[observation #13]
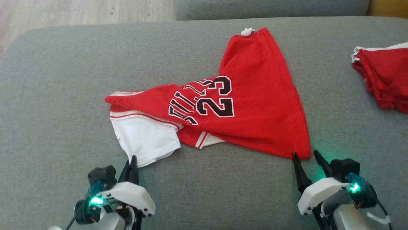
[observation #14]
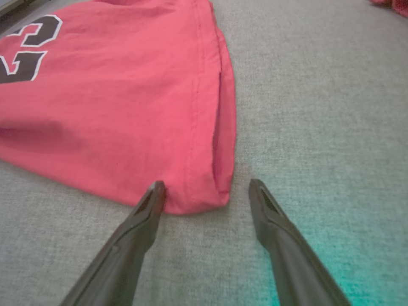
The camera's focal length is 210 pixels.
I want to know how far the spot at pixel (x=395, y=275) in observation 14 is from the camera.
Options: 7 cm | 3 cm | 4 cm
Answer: 7 cm
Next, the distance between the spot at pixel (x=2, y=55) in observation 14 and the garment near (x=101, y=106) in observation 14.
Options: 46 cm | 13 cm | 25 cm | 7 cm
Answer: 13 cm
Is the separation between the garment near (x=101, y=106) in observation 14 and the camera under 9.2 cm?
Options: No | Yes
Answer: No
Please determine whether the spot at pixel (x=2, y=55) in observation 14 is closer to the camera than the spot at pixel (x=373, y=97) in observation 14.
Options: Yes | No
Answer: No
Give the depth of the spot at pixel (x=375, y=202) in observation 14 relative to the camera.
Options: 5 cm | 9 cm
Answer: 9 cm
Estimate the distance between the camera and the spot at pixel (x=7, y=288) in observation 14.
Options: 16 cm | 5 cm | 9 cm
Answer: 9 cm
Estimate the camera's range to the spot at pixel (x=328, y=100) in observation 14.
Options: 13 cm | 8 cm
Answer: 13 cm
